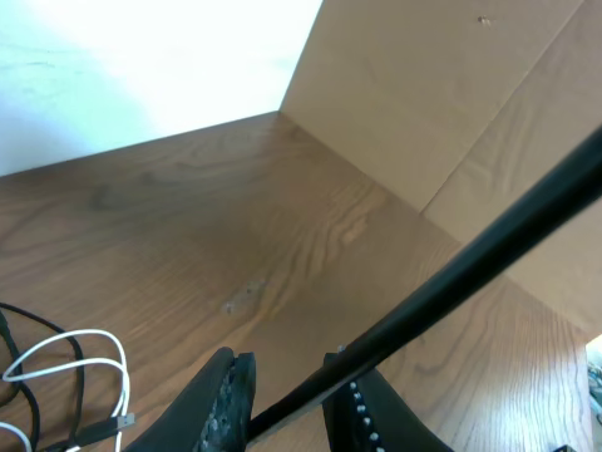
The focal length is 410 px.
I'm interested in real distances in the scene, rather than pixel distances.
- point (501, 68) → point (211, 231) length: 577 mm.
- sensor-to-point (511, 192) distance: 798 mm.
- point (501, 68) depth from viewpoint: 723 mm.
- point (583, 290) depth from viewpoint: 801 mm.
- depth of point (147, 58): 553 mm.
- distance from camera to point (211, 231): 572 mm.
